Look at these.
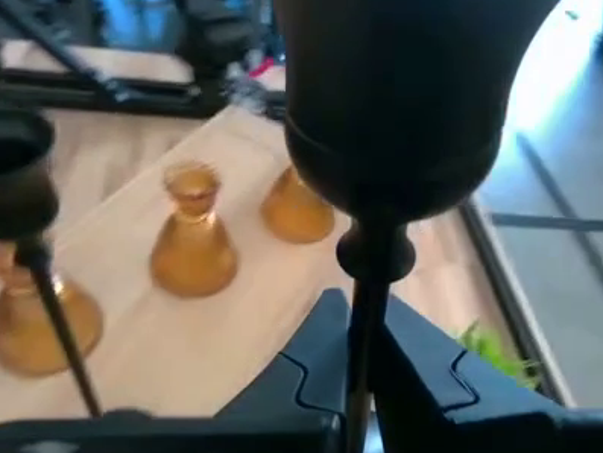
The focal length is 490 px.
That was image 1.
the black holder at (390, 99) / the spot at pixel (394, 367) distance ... 4 cm
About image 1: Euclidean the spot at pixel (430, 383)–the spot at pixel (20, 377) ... 33 cm
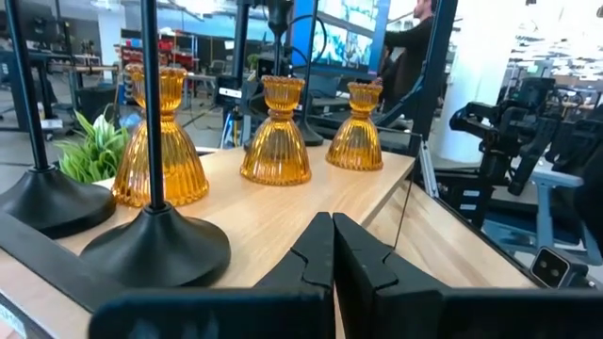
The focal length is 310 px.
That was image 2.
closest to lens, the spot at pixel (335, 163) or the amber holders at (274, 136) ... the amber holders at (274, 136)
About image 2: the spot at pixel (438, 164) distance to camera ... 94 cm
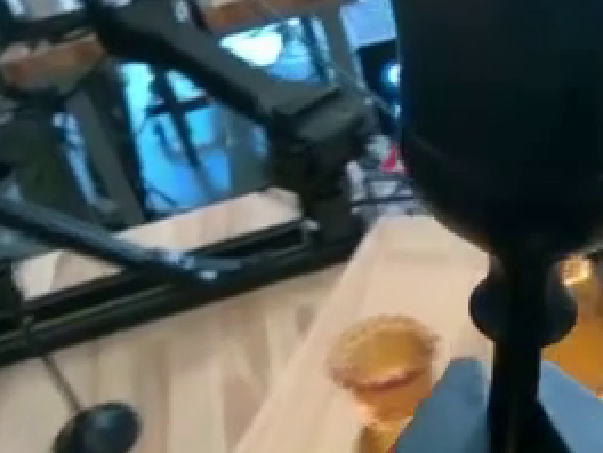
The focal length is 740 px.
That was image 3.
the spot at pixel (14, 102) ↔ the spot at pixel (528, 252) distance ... 180 cm
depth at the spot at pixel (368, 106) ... 69 cm
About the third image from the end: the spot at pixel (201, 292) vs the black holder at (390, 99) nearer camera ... the black holder at (390, 99)
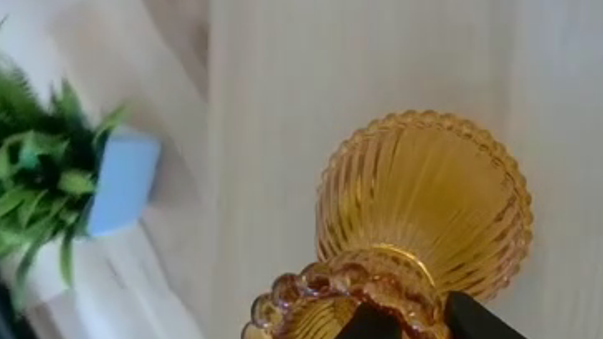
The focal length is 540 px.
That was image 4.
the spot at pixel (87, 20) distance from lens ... 39 cm
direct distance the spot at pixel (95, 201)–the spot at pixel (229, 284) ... 13 cm
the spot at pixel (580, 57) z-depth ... 17 cm
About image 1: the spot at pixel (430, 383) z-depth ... 7 cm
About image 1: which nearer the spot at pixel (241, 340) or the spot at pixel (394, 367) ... the spot at pixel (394, 367)
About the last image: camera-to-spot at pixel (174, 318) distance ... 39 cm
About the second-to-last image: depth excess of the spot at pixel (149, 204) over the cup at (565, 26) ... 183 cm
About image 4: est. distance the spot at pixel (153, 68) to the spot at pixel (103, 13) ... 5 cm
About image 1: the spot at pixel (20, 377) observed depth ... 32 cm
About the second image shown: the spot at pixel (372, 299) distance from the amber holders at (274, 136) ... 23 cm
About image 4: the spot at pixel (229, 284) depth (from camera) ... 21 cm
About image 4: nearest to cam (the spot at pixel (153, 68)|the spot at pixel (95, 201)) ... the spot at pixel (95, 201)
